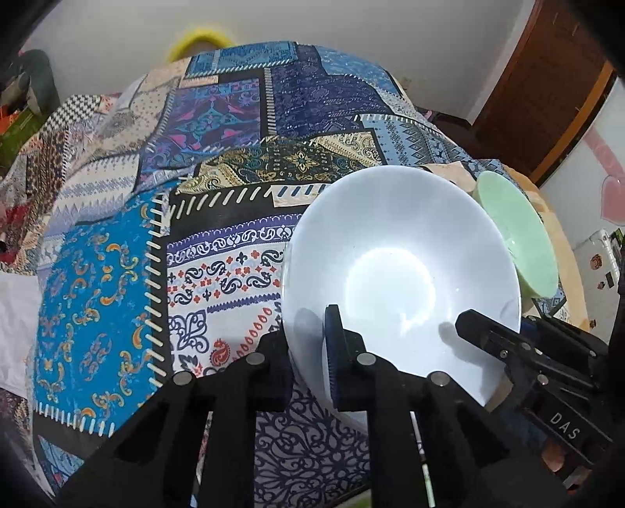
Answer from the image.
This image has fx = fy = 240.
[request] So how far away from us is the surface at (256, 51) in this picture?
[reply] 39.8 centimetres.
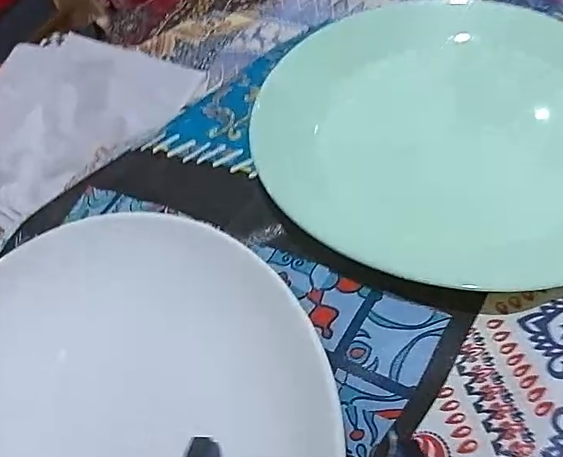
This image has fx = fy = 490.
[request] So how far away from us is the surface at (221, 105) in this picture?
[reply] 25.0 centimetres.
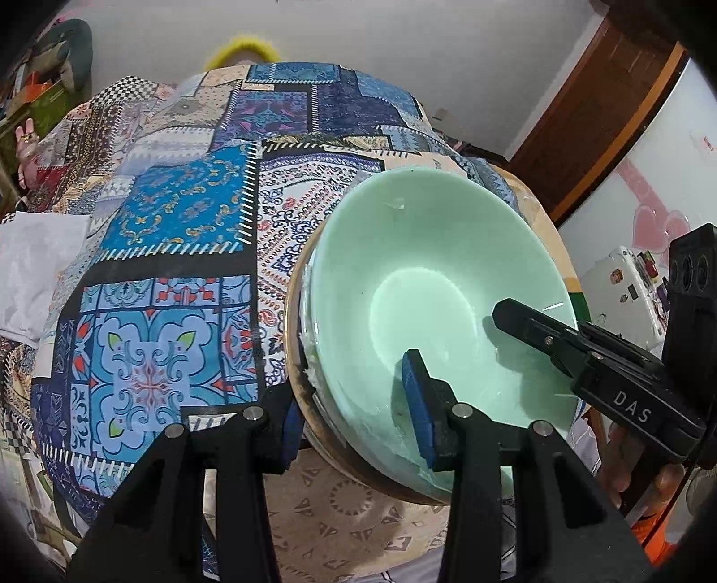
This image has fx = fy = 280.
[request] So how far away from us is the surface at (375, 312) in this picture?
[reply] 13.4 centimetres.
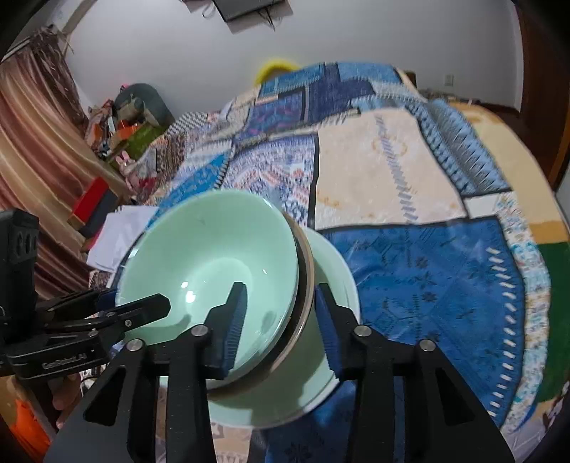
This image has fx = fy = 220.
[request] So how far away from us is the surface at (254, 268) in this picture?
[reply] 17.0 centimetres.
